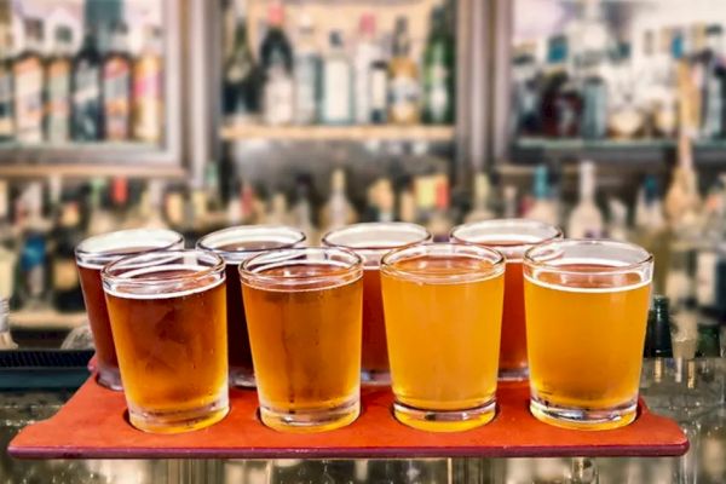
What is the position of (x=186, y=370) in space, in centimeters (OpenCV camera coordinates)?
(-15, 11, 86)

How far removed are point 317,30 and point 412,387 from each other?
2.18m

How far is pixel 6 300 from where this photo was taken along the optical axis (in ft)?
3.54

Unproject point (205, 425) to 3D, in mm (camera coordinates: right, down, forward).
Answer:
(-135, 157, 884)

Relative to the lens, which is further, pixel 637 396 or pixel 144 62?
pixel 144 62

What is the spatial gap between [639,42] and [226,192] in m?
1.23

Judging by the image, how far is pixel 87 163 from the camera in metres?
2.81

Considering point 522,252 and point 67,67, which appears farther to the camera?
point 67,67

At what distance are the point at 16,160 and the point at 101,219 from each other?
28 centimetres

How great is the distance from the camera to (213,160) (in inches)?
109

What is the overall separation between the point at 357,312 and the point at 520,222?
0.25 m

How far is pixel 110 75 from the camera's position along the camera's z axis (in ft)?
9.57

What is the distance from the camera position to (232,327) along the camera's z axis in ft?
3.12

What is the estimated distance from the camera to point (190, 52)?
106 inches

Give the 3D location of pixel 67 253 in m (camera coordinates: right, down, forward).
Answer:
(-0.84, 0.03, 2.95)

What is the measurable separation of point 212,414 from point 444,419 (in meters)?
0.20

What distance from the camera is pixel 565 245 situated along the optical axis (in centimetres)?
92

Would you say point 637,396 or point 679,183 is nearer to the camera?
point 637,396

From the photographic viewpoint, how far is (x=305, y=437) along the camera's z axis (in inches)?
33.7

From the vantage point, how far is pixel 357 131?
2805 millimetres

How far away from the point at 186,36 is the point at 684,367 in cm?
197
